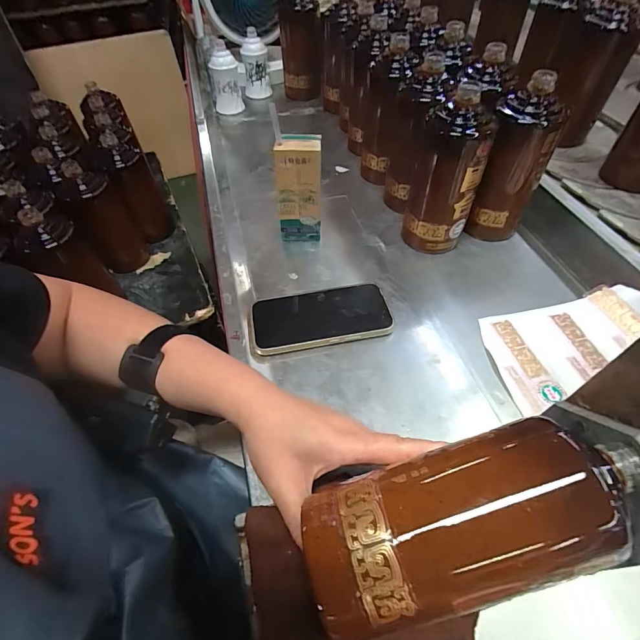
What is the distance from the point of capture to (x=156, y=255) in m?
0.697

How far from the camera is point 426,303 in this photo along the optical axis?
44.4 cm

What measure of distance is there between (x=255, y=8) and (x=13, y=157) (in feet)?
1.722

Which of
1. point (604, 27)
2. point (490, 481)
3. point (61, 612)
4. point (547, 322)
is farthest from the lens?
point (604, 27)

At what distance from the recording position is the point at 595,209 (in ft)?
1.666

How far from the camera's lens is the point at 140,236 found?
2.244ft

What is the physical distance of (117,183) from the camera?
23.89 inches

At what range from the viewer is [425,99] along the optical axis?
44.4 cm

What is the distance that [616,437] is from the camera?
221 millimetres

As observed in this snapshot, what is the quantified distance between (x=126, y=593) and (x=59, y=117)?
2.622ft

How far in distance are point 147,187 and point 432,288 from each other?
54.0cm

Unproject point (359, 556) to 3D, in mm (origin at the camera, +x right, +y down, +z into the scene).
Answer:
(20, 122, 192)

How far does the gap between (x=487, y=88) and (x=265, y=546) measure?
544 mm

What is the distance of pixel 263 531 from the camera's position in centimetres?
26.2

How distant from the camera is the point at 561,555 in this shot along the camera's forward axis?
190 mm

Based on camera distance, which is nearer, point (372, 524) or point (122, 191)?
point (372, 524)

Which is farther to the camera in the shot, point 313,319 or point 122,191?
point 122,191

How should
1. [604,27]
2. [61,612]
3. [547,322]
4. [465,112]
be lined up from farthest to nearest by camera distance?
1. [604,27]
2. [547,322]
3. [465,112]
4. [61,612]

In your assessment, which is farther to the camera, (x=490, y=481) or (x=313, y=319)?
(x=313, y=319)

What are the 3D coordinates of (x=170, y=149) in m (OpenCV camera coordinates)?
(-0.641, -0.736, 1.594)

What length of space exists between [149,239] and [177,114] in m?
1.020

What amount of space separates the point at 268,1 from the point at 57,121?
454 millimetres

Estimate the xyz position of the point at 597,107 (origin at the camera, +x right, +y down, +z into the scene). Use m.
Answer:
(0.431, -0.330, 0.576)
